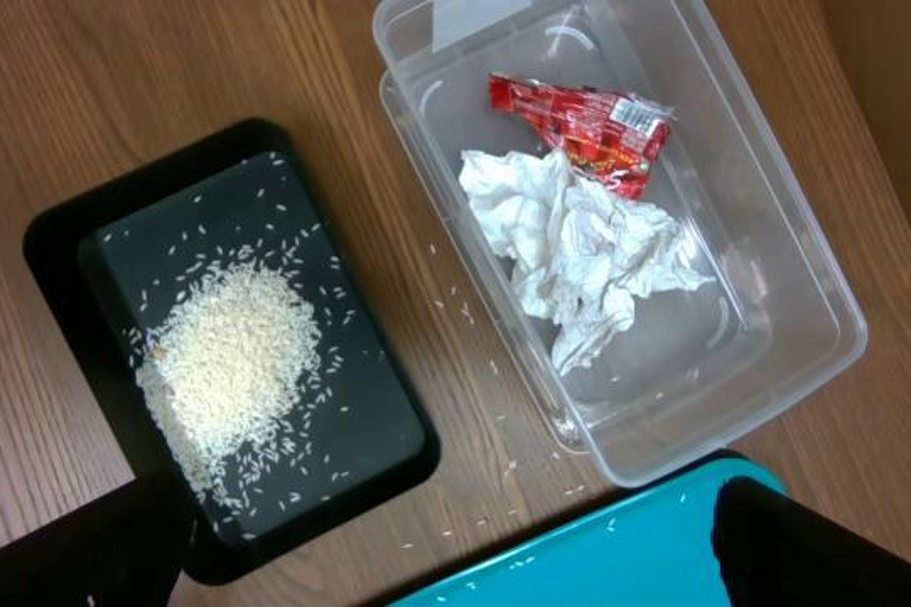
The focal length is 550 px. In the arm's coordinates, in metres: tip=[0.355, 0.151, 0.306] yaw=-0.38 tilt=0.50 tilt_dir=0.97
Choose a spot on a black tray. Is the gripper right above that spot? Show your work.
Black tray: at (377, 439)
Spot straight below the gripper: (405, 365)
Error right in the picture ≈ -0.021 m
Error up in the picture ≈ -0.053 m
Picture right, in the arm's axes = (cos(yaw), sin(yaw)) = (cos(-0.38), sin(-0.38)) = (0.929, -0.371)
Picture up, in the arm's axes = (-sin(yaw), cos(yaw)) = (0.371, 0.929)
Move = error right × picture right + error up × picture up = -0.021 × (0.929, -0.371) + (-0.053) × (0.371, 0.929) = (-0.039, -0.041) m
Target = tip + move = (0.355, 0.151) + (-0.039, -0.041) = (0.316, 0.110) m
Length of the move = √((-0.039)² + (-0.041)²) = 0.057 m
Lined up (within 0.02 m)? 0.057 ≥ 0.02, so no
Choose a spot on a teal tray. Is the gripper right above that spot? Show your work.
Teal tray: at (628, 557)
Spot straight below the gripper: (405, 365)
Error right in the picture ≈ 0.170 m
Error up in the picture ≈ -0.145 m
Picture right, in the arm's axes = (cos(yaw), sin(yaw)) = (cos(-0.38), sin(-0.38)) = (0.929, -0.371)
Picture up, in the arm's axes = (-sin(yaw), cos(yaw)) = (0.371, 0.929)
Move = error right × picture right + error up × picture up = 0.170 × (0.929, -0.371) + (-0.145) × (0.371, 0.929) = (0.104, -0.198) m
Target = tip + move = (0.355, 0.151) + (0.104, -0.198) = (0.459, -0.047) m
Length of the move = √(0.104² + (-0.198)²) = 0.224 m
Lined up (within 0.02 m)? 0.224 ≥ 0.02, so no
